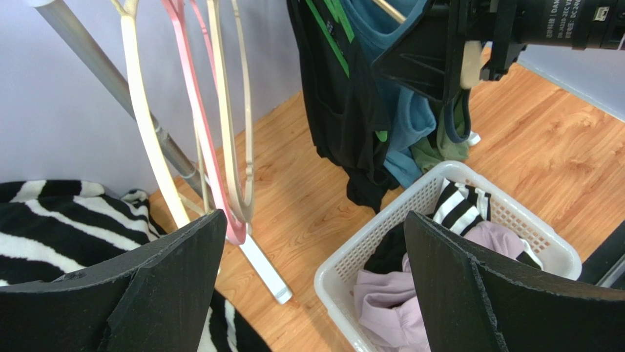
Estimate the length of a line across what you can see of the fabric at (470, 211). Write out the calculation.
True span: about 9.2 cm
Opposite edges: (437, 202), (489, 217)
Span in the image = sqrt((489 - 437)^2 + (217 - 202)^2) = 54 px
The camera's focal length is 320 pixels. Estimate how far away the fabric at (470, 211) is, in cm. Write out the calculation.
Depth = focal length * true span / span in the image = 320 * 9.2 / 54 = 54.5 cm
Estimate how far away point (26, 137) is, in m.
0.514
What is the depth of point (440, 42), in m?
0.219
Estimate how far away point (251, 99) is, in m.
0.762
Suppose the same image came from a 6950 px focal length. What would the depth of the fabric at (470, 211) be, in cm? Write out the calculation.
Depth = focal length * true span / span in the image = 6950 * 9.2 / 54 = 1184.1 cm
